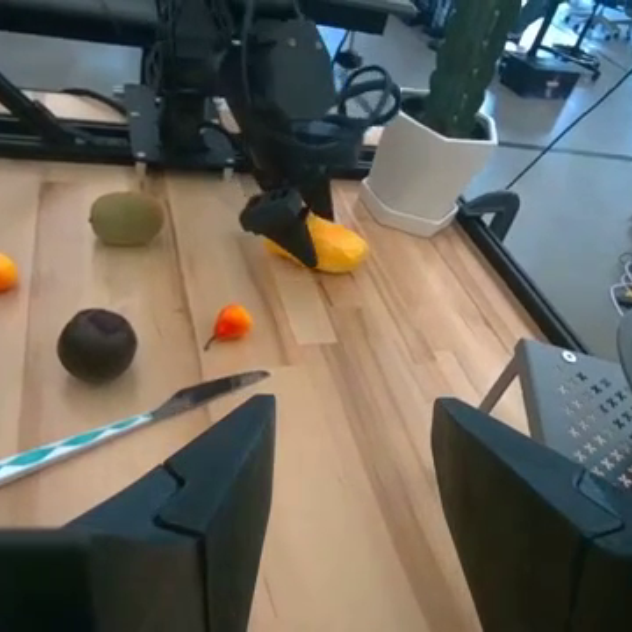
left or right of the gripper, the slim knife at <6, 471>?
Left

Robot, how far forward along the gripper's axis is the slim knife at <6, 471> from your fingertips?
8.5 inches

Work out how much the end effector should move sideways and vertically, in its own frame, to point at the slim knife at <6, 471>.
Left: 8.3 inches; down: 6.6 inches

